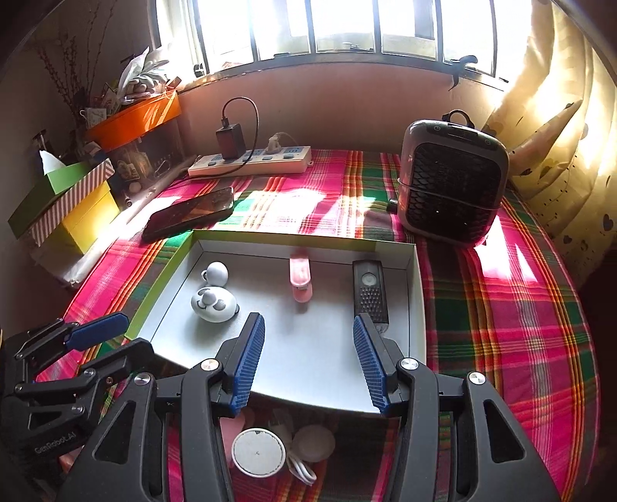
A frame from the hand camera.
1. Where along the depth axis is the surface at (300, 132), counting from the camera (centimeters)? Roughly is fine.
~51 cm
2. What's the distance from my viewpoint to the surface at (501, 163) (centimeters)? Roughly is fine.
~15 cm
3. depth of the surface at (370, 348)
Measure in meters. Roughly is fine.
~0.09 m
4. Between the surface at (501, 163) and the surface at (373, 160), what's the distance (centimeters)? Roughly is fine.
~29 cm
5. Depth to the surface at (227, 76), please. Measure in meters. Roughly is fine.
~0.44 m
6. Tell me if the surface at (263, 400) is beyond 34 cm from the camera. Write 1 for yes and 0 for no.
0
